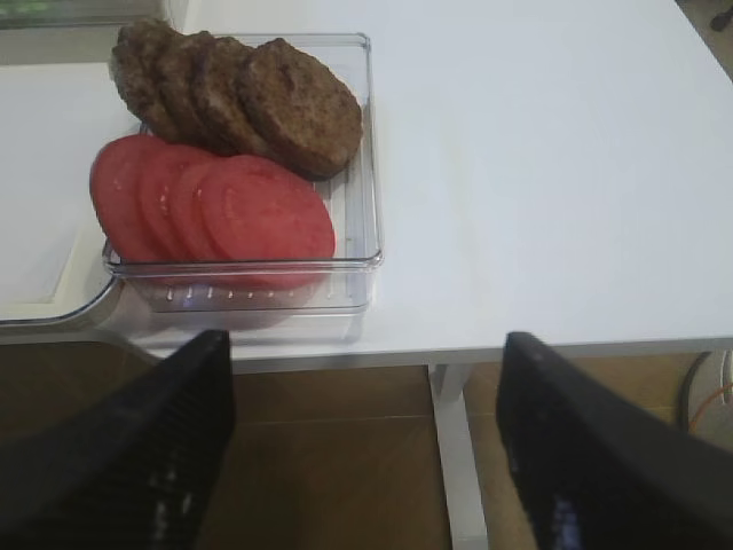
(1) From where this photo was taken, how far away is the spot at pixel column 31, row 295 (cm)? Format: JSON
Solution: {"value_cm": 31.7}
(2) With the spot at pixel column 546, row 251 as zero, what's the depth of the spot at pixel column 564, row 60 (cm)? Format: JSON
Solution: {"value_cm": 11.8}
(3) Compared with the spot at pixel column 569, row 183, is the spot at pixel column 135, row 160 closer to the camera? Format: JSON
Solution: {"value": true}
